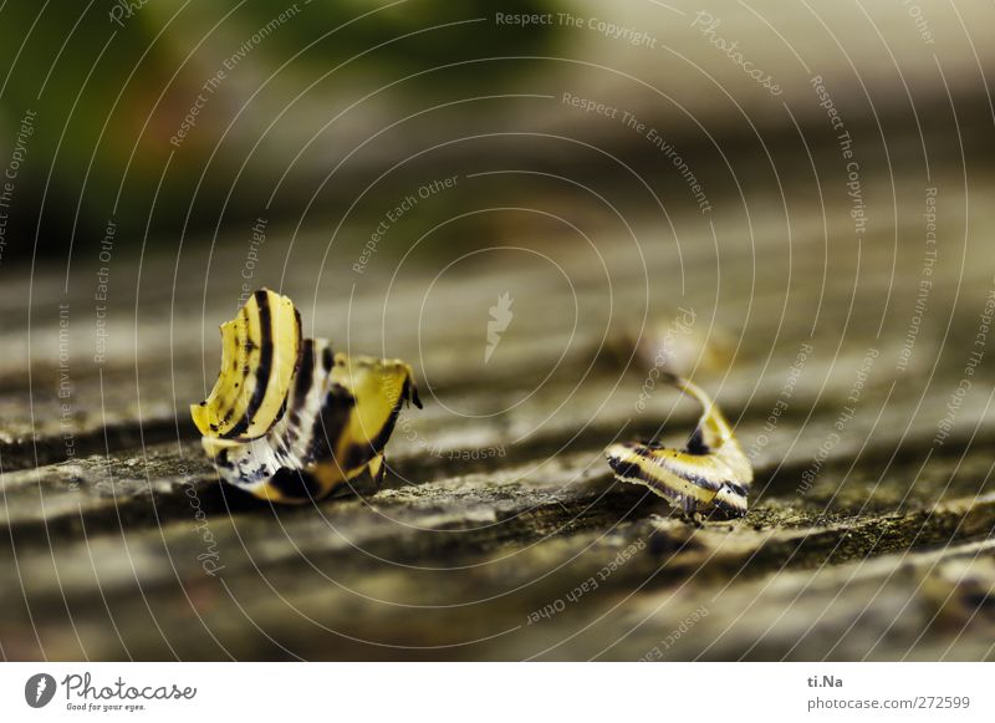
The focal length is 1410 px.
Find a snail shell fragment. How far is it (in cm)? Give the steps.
Pixel: (297, 406)
Opposite edges: (218, 376), (384, 443)
Span in pixels = √((384 − 218)² + (443 − 376)²) = 179 px
Real span ≈ 1.2 cm
Depth = focal length × real span ÷ span in pixels = 1410 × 1.2 ÷ 179 = 9.5 cm
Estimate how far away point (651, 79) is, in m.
0.11
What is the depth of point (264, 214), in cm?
10.5
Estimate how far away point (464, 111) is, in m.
0.10
